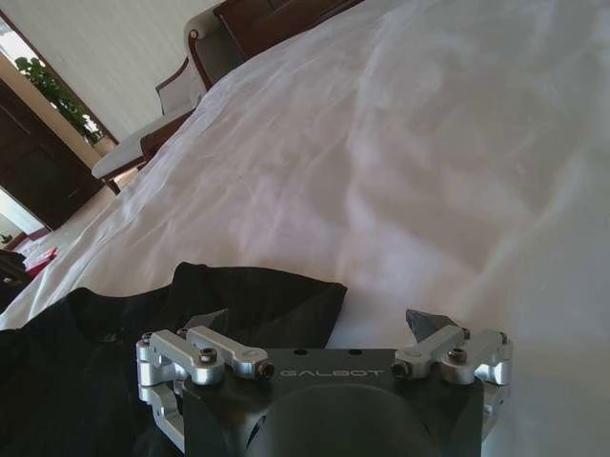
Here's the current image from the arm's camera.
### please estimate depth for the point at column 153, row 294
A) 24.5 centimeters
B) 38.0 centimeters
B) 38.0 centimeters

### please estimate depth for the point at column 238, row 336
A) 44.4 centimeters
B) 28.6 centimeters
B) 28.6 centimeters

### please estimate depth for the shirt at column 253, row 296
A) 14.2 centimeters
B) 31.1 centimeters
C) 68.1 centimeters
B) 31.1 centimeters

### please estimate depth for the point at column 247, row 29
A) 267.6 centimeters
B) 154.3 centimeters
A) 267.6 centimeters

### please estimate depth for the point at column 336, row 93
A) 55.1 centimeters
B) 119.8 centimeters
A) 55.1 centimeters

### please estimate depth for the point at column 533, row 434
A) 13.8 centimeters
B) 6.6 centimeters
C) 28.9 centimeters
A) 13.8 centimeters

